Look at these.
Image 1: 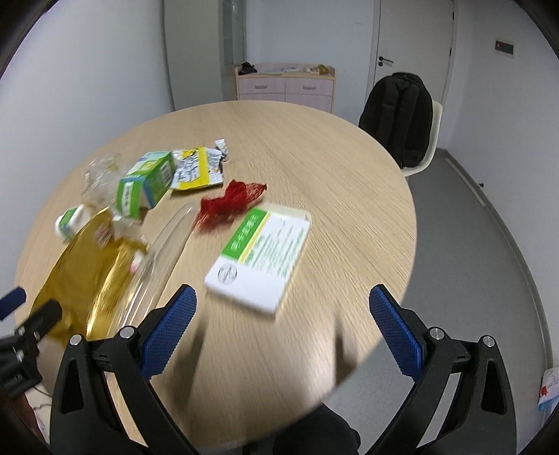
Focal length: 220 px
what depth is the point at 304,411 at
Roughly 4.1 in
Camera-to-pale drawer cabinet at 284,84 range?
Roughly 55.7 in
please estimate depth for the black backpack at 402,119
Roughly 29.4 in
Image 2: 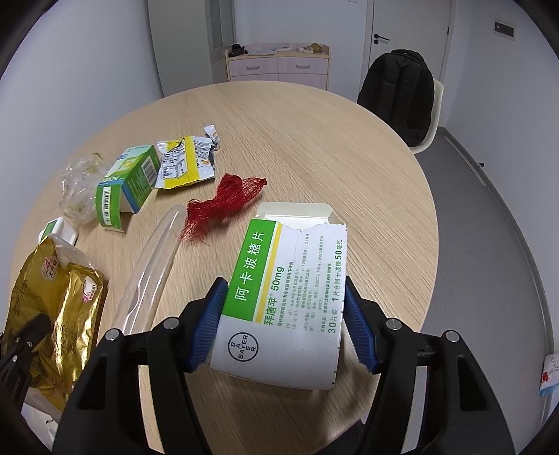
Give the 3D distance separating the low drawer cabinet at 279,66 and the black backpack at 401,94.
Roughly 41.2 in
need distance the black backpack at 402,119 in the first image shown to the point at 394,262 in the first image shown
Roughly 33.7 in
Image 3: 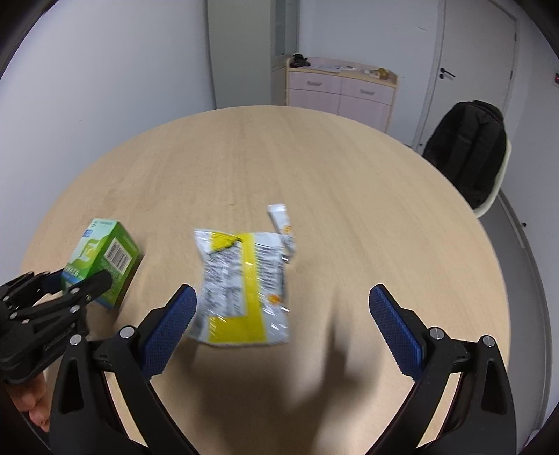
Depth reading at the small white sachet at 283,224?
Roughly 8.2 in
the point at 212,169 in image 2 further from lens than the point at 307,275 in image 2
Yep
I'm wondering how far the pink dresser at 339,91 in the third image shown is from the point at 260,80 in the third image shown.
Roughly 23.5 in
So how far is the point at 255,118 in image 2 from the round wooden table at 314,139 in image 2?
Roughly 4.7 in
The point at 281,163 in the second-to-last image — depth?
Roughly 9.6 in
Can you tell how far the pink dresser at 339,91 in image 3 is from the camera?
Roughly 49.6 in
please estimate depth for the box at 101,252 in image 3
Roughly 5.4 in
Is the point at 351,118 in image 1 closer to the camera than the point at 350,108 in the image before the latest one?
Nope
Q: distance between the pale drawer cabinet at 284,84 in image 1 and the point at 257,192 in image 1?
Roughly 63.5 in
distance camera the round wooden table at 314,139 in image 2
Roughly 11.0 in
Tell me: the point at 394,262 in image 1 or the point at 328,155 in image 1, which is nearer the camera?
The point at 394,262 in image 1
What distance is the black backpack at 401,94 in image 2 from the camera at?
Roughly 26.1 in
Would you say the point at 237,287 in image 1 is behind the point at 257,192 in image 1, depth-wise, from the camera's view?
Nope
